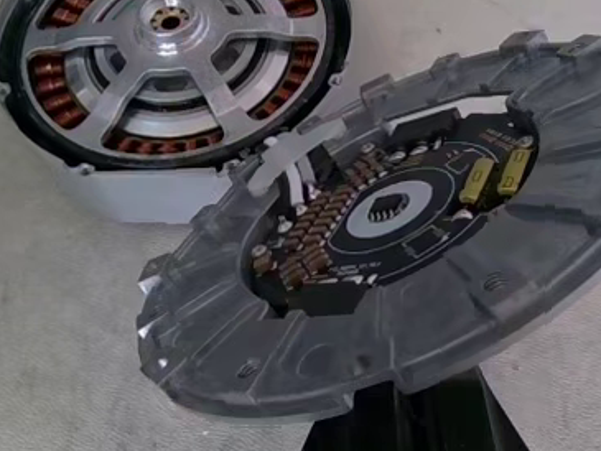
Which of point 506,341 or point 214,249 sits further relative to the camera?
point 214,249

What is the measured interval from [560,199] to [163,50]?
4.54 inches

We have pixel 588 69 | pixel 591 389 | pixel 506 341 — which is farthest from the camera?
pixel 591 389

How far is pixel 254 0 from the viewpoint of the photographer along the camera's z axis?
0.176m

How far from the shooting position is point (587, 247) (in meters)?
0.069

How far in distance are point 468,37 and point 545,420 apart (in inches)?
4.55

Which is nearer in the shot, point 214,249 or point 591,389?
point 214,249

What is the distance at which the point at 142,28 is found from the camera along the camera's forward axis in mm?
164

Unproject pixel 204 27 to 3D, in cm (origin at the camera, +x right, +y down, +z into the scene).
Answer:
(-2.4, -5.0, 16.6)

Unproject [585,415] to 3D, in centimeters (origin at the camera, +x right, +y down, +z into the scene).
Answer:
(6.4, 4.3, 14.2)

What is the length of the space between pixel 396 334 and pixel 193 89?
10.5 centimetres

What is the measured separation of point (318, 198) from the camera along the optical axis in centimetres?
11.8

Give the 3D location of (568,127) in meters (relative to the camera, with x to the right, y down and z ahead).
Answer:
(0.037, -0.013, 0.088)

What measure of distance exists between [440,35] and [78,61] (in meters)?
0.106

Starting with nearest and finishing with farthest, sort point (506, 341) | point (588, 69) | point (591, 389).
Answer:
1. point (506, 341)
2. point (588, 69)
3. point (591, 389)

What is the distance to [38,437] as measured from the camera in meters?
0.151

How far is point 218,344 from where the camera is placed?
91 mm

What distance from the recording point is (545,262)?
0.231 ft

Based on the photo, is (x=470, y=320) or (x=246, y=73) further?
(x=246, y=73)

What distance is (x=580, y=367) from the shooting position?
14.7cm

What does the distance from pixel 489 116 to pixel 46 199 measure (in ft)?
0.409

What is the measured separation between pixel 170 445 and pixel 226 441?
13 mm

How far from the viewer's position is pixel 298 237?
111 millimetres
